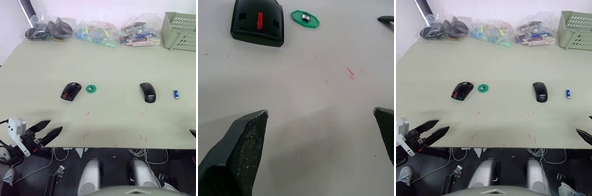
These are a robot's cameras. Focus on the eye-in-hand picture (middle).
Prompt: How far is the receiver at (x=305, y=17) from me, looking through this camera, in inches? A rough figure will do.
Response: 10 in from the camera.

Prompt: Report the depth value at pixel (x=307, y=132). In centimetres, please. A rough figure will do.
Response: It's 13 cm away.

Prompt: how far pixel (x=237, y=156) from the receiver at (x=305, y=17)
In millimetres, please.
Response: The distance is about 235 mm.

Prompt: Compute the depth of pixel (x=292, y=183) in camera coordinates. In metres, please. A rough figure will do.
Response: About 0.10 m from the camera.

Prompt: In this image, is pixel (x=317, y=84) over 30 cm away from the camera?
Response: No.

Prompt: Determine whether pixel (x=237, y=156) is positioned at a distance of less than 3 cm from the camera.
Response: No.

